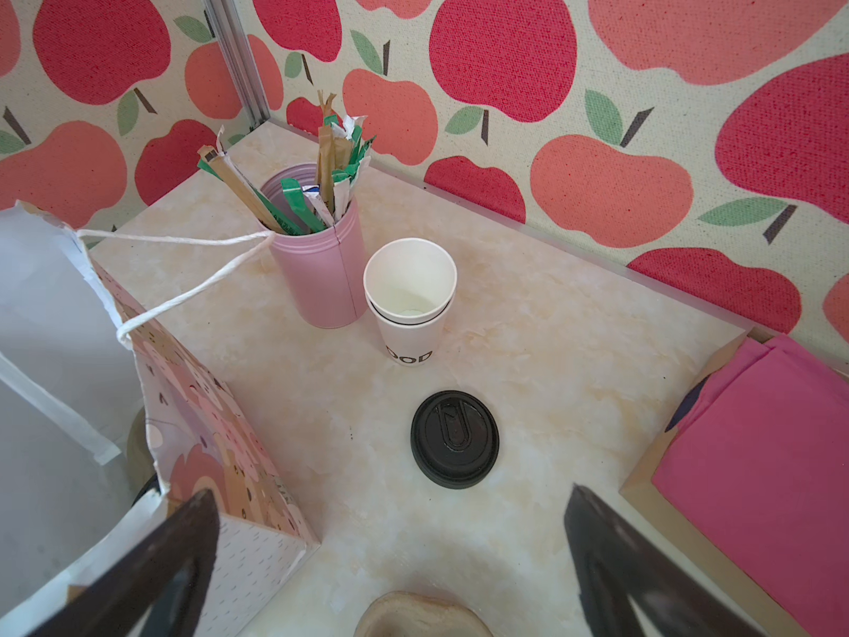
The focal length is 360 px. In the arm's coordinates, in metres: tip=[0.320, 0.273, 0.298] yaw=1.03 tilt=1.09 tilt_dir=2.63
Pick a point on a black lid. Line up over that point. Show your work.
Black lid: pixel (454, 432)
Spot straight below the gripper: (407, 556)
Error right in the image: about 0.051 m
Error up in the image: about 0.096 m
Image right, in the arm's axes = (cos(yaw), sin(yaw)) = (cos(1.03), sin(1.03)) = (0.515, 0.857)
Image up, in the arm's axes = (-sin(yaw), cos(yaw)) = (-0.857, 0.515)
Move = error right * image right + error up * image up = 0.051 * (0.515, 0.857) + 0.096 * (-0.857, 0.515) = (-0.056, 0.093) m
New position = tip + move = (0.320, 0.273) + (-0.056, 0.093) = (0.264, 0.366) m
Length of the move = sqrt((-0.056)^2 + 0.093^2) = 0.109 m
Lined up before the move (within 0.02 m)? 0.109 >= 0.02, so no
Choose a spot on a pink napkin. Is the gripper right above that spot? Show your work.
Pink napkin: pixel (776, 472)
Spot straight below the gripper: (407, 556)
Error right in the image: about 0.316 m
Error up in the image: about 0.050 m
Image right, in the arm's axes = (cos(yaw), sin(yaw)) = (cos(1.03), sin(1.03)) = (0.515, 0.857)
Image up, in the arm's axes = (-sin(yaw), cos(yaw)) = (-0.857, 0.515)
Move = error right * image right + error up * image up = 0.316 * (0.515, 0.857) + 0.050 * (-0.857, 0.515) = (0.120, 0.297) m
New position = tip + move = (0.320, 0.273) + (0.120, 0.297) = (0.440, 0.570) m
Length of the move = sqrt(0.120^2 + 0.297^2) = 0.320 m
Lined up (within 0.02 m)? 0.320 >= 0.02, so no
